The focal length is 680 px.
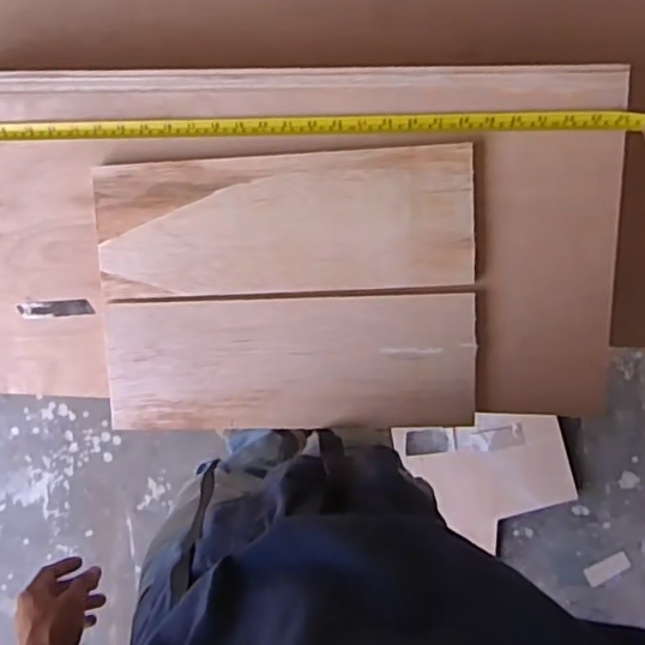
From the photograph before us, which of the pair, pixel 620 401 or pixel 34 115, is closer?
pixel 34 115

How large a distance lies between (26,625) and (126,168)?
463 mm

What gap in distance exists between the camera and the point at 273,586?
456 millimetres

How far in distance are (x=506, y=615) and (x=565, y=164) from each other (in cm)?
47.7

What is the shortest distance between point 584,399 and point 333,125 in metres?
0.381

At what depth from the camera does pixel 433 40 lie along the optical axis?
0.876 metres

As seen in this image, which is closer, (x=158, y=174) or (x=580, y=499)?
(x=158, y=174)

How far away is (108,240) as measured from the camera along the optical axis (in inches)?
27.89

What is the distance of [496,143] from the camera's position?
0.685 m

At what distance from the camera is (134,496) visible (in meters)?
1.439

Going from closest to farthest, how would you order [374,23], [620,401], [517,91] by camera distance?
[517,91] → [374,23] → [620,401]

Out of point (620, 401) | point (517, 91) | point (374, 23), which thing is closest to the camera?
point (517, 91)

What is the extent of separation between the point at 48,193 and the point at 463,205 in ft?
1.426

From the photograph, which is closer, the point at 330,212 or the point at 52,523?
the point at 330,212

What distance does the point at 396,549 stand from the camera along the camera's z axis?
17.59 inches

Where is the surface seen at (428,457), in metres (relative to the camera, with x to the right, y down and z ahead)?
(0.212, 0.270, 1.360)

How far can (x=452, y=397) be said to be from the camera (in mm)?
696

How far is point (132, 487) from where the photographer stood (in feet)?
4.728

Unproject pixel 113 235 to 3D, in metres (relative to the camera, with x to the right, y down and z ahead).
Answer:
(-0.221, -0.092, 0.707)

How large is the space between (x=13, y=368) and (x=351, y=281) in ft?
1.285

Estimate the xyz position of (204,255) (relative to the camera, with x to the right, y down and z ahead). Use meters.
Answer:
(-0.122, -0.069, 0.696)

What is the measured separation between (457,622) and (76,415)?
1.237 metres

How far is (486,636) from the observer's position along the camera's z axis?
0.336 meters
